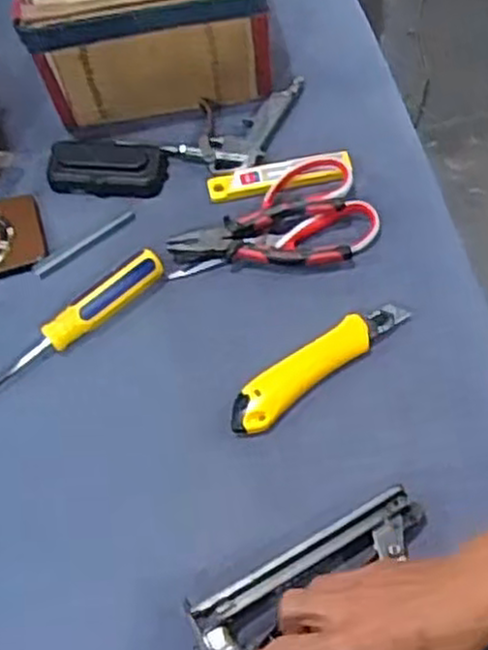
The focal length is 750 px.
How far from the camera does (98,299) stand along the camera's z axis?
641 millimetres

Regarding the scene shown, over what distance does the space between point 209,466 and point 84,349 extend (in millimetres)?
145

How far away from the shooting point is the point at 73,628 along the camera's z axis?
55.4cm

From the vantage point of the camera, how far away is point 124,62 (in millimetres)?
708

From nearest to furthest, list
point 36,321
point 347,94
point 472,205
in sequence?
point 36,321 < point 347,94 < point 472,205

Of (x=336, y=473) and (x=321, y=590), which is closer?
(x=321, y=590)

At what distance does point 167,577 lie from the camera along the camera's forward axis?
0.549m

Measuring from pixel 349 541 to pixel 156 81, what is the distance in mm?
465

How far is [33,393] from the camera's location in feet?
2.050

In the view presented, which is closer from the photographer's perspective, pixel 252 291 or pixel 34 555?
pixel 34 555

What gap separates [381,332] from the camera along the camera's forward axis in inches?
24.54

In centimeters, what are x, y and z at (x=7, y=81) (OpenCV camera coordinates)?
(-24.1, -24.9, 81.0)

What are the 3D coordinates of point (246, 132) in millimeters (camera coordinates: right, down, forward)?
(3, -186, 738)

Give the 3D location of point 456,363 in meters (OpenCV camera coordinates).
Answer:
(0.178, 0.032, 0.618)

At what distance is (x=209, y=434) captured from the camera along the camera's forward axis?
60.3 cm

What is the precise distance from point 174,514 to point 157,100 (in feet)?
1.336

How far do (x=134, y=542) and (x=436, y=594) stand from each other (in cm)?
24.2

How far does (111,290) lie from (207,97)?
0.799 ft

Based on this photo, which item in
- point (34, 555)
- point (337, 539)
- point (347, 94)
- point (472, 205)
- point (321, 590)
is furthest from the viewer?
point (472, 205)

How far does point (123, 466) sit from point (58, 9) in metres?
0.388

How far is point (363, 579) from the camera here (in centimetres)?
45.8

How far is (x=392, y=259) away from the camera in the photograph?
2.177ft

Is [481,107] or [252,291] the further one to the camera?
[481,107]
